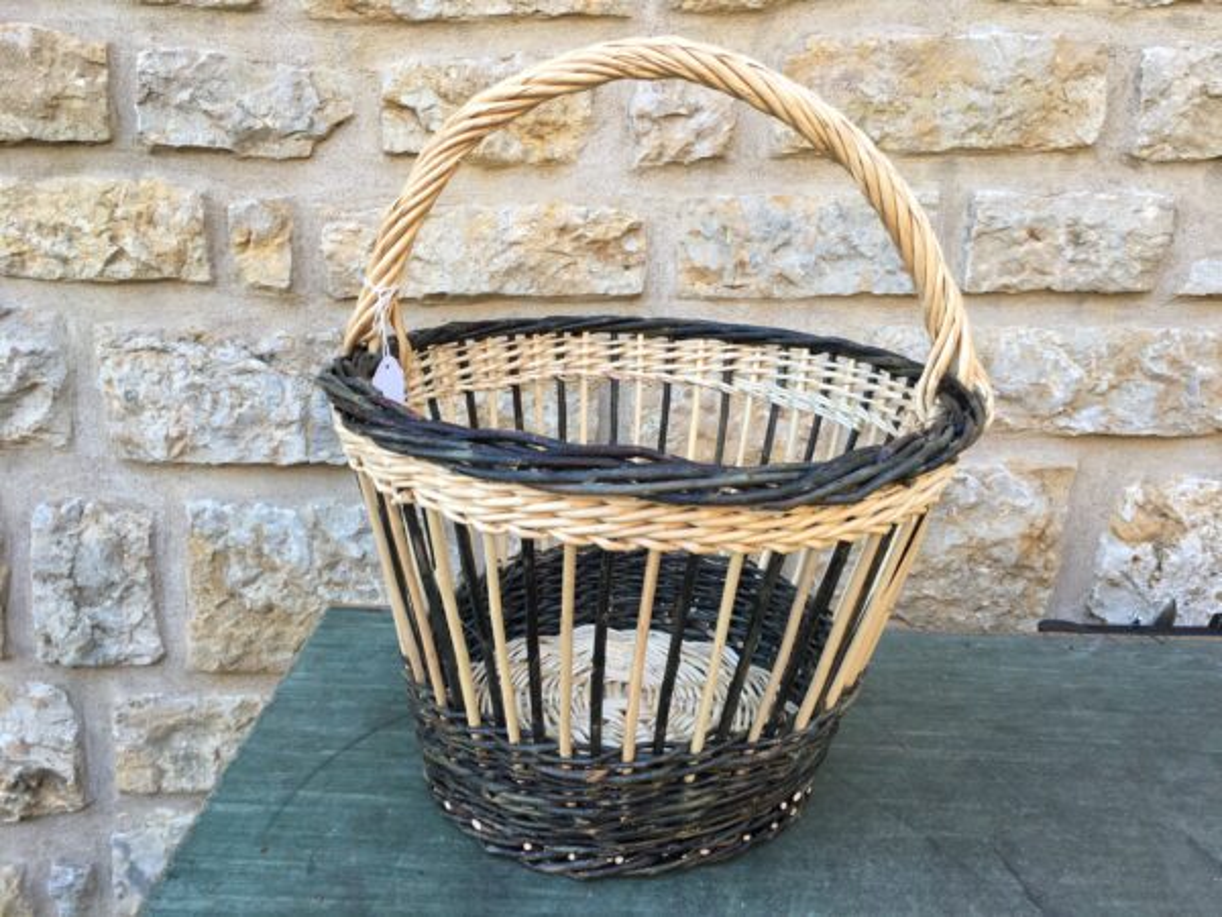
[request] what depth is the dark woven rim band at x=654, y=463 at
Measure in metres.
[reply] Roughly 0.757 m.
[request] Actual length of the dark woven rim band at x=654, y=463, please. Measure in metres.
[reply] Roughly 0.312 m.
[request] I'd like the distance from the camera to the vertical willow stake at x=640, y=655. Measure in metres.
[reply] Roughly 0.807 m.
